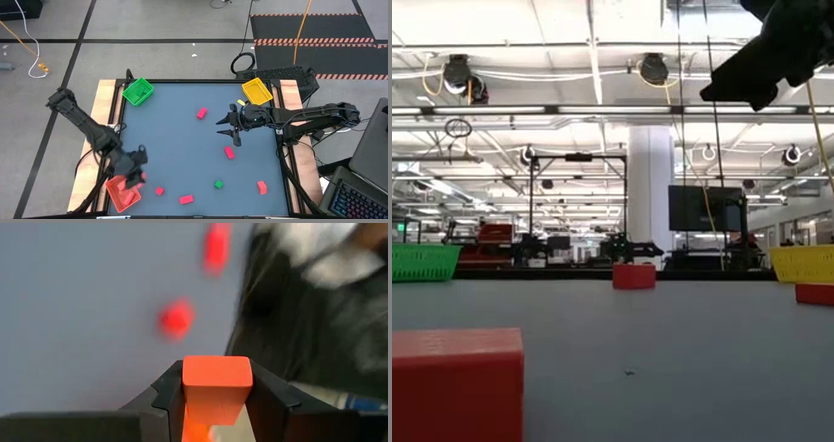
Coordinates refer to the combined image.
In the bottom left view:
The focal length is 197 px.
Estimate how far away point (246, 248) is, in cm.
33.1
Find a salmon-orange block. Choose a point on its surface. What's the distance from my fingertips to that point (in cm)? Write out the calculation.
Where the fingertips would meet: at (213, 368), depth ~ 11.0 cm
Salmon-orange block: at (216, 386), depth ~ 7.7 cm
Forward = object depth - fingertip depth = 7.7 - 11.0 = -3.3 cm
Right of the fingertips ~ -0.2 cm
Down from the fingertips ~ 0.1 cm
Straight-line distance = sqrt(forward**2 + right**2 + down**2) = sqrt((-3.3)**2 + (-0.2)**2 + 0.1**2) = 3.3 cm
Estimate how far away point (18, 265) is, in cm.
16.5
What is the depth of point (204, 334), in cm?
28.2
